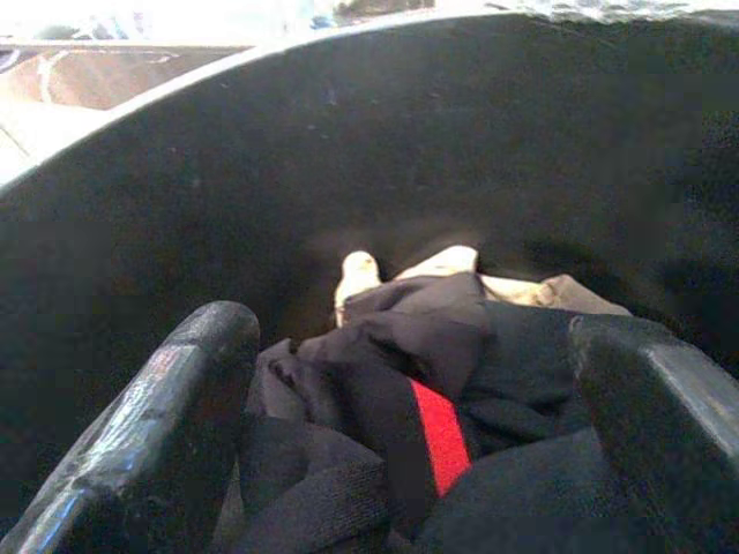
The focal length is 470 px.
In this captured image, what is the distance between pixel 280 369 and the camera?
0.18 m

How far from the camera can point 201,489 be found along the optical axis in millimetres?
69

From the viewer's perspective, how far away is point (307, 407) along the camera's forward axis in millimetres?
167

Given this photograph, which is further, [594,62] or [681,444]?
[594,62]

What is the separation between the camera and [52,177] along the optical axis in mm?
179

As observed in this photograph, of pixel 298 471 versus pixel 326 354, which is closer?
pixel 298 471

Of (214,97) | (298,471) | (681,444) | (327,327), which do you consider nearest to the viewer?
(681,444)

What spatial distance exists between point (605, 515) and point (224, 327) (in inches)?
3.03

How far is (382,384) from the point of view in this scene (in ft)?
0.59

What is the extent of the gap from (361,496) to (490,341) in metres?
0.12

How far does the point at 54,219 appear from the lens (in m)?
0.18

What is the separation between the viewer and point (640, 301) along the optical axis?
23.1cm

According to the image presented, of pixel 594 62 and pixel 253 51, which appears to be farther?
pixel 253 51

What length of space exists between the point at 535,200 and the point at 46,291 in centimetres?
21.7

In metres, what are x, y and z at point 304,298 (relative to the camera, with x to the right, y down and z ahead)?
(-0.042, 0.014, 0.282)

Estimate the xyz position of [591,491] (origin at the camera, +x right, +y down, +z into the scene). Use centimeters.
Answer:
(4.2, 4.2, 9.1)

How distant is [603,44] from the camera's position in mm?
164

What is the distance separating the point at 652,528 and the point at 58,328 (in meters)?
0.21

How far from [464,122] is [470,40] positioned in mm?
36

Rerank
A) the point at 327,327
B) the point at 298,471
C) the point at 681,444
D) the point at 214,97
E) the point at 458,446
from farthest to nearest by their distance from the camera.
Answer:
the point at 327,327 → the point at 214,97 → the point at 458,446 → the point at 298,471 → the point at 681,444

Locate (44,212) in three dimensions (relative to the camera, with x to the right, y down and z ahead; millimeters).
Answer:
(-127, -24, 180)

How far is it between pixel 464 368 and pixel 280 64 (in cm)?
15.5

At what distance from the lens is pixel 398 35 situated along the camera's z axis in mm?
196
